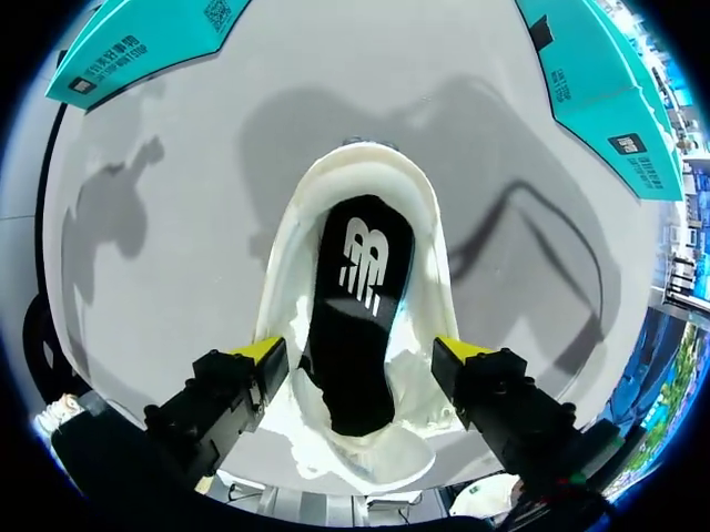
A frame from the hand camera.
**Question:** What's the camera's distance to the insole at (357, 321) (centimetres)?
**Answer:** About 14.8 cm.

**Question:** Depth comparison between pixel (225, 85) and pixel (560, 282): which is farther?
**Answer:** Pixel (560, 282).

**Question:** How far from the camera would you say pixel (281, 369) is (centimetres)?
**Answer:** About 9.6 cm.

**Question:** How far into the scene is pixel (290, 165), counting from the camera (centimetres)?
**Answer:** About 17.4 cm.

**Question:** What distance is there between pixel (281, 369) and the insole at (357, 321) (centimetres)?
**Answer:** About 6.4 cm.

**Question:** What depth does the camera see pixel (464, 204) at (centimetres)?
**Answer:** About 18.5 cm.

